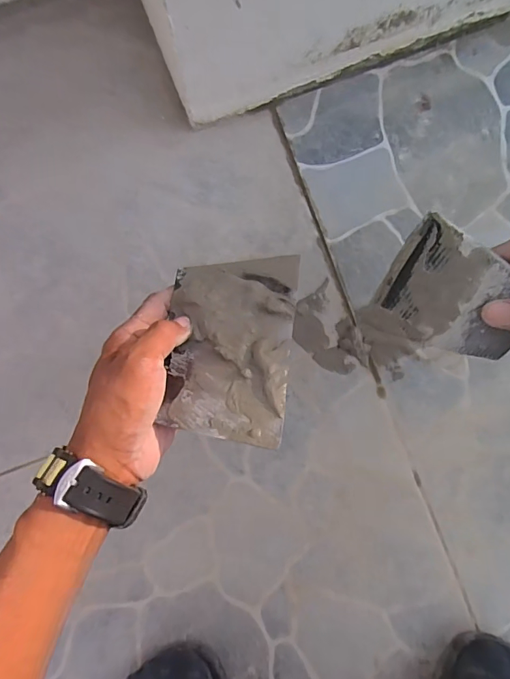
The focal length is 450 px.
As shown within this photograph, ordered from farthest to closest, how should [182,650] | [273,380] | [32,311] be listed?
1. [32,311]
2. [182,650]
3. [273,380]

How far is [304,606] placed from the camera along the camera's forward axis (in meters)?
0.419

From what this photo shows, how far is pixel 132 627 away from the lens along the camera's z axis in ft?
1.358

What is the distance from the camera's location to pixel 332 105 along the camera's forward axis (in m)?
0.447

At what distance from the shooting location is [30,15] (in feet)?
1.450

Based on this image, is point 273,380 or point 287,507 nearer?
point 273,380

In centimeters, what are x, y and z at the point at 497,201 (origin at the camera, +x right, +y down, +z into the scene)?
(24.2, -13.8, 44.8)

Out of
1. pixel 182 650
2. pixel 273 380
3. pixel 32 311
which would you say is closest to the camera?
pixel 273 380

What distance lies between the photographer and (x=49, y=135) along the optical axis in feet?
1.425

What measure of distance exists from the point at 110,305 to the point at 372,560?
1.151 feet

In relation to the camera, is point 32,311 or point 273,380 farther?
point 32,311

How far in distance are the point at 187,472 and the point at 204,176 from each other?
0.287 m

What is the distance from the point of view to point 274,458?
1.423 ft

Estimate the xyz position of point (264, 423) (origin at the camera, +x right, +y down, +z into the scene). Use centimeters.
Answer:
(0.6, 5.2, 28.1)

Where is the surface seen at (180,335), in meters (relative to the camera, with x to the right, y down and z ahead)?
(-0.051, -0.003, 0.310)

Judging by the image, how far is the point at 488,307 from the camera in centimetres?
28.6

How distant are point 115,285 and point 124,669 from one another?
354mm

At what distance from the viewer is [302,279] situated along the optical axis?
44.4 cm

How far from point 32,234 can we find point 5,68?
16.0 cm

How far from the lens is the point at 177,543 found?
420 mm

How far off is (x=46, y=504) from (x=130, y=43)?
430 mm

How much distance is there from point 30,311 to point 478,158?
466 millimetres
